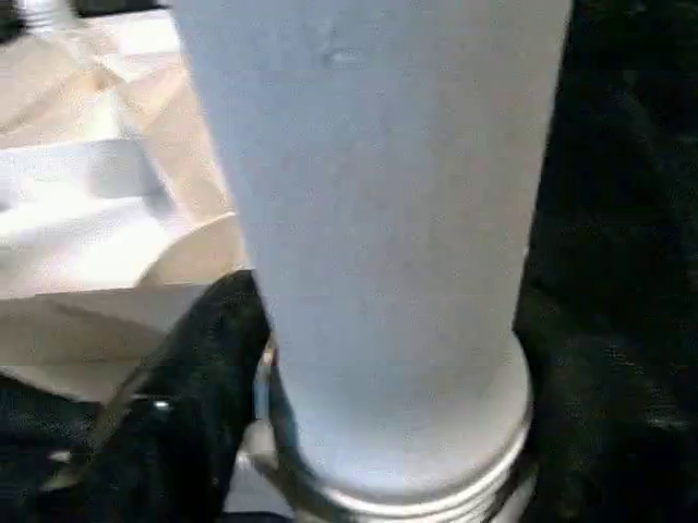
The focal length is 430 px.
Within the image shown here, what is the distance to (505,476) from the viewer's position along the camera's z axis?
0.263 feet
